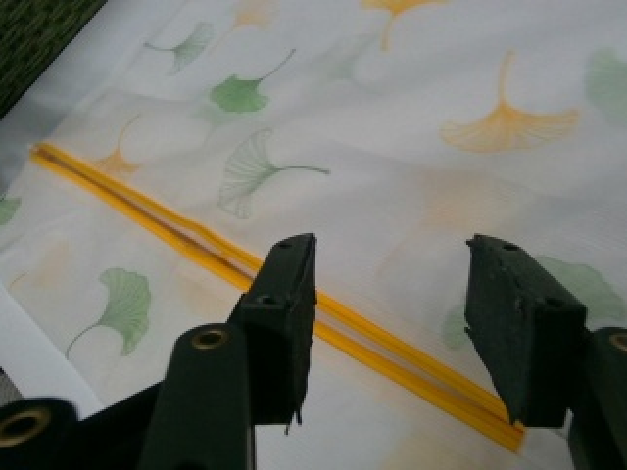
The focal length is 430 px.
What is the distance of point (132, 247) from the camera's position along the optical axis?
24.6cm

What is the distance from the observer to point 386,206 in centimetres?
18.5

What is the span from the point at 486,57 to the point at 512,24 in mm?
23

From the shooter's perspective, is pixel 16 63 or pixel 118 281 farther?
pixel 16 63

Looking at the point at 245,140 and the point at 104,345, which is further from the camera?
the point at 245,140

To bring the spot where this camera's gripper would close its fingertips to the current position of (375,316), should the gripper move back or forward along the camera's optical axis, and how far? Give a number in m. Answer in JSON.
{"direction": "forward", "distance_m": 0.050}

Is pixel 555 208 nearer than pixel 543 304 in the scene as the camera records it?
No

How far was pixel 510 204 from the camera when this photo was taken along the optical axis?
0.160 meters

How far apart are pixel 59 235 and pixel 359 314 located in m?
0.214

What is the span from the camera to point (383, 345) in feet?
0.506

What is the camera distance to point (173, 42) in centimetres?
35.0

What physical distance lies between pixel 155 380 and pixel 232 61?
0.213 meters

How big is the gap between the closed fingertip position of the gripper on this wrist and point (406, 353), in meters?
0.054

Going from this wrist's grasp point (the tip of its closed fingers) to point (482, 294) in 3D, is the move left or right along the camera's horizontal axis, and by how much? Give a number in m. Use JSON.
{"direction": "right", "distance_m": 0.019}

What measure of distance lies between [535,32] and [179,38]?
26.9 centimetres

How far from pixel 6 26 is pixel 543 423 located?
49.4cm

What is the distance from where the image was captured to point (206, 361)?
2.54 inches

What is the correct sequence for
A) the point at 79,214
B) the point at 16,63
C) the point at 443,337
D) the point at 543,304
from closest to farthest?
the point at 543,304 → the point at 443,337 → the point at 79,214 → the point at 16,63

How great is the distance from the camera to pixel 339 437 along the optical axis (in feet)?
0.479

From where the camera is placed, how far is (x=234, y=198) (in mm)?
228

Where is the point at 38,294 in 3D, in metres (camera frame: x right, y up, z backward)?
(-0.162, -0.035, -0.266)

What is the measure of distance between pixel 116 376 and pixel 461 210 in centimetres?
17.3

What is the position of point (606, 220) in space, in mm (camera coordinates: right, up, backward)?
(103, 5, -141)

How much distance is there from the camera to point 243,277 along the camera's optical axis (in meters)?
0.200

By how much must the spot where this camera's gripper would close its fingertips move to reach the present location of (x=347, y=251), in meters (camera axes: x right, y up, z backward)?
(-0.004, -0.001, -0.070)

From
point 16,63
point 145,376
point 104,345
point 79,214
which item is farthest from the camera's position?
point 16,63

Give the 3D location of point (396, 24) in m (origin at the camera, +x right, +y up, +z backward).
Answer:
(0.049, 0.122, -0.243)
